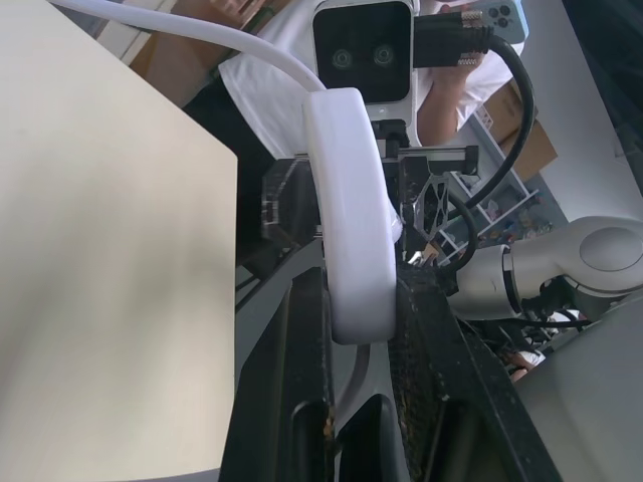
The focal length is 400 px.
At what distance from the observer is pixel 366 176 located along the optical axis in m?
0.084

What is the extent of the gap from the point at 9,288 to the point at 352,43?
9.48 inches

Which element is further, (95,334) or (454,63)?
(95,334)

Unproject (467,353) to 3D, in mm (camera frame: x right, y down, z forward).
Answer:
(24, 19, 66)

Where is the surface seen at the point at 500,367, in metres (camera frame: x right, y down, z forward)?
(0.030, 0.021, 0.067)

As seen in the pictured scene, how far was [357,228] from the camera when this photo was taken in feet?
0.265

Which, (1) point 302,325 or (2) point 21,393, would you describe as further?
(2) point 21,393

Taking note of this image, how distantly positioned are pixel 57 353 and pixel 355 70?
23.2 centimetres

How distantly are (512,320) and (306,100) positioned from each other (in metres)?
0.304

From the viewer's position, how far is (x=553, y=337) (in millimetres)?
331

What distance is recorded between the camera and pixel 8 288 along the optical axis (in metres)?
0.236

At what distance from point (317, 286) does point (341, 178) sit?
2.3cm

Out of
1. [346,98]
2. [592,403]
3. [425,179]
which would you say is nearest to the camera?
[346,98]

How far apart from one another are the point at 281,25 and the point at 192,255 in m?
0.697

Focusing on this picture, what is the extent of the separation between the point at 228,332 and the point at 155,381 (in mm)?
94

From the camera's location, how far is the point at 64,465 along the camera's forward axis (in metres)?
0.202

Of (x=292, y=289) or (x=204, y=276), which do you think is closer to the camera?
(x=292, y=289)

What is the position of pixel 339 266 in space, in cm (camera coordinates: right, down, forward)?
(0.3, 0.5, 8.0)

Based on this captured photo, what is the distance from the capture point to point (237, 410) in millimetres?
60

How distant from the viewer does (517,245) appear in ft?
1.060

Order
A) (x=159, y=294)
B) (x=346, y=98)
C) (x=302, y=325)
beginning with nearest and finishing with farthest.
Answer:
(x=302, y=325) → (x=346, y=98) → (x=159, y=294)

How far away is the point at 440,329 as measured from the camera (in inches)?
2.71

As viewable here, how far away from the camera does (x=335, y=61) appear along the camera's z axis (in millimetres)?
183
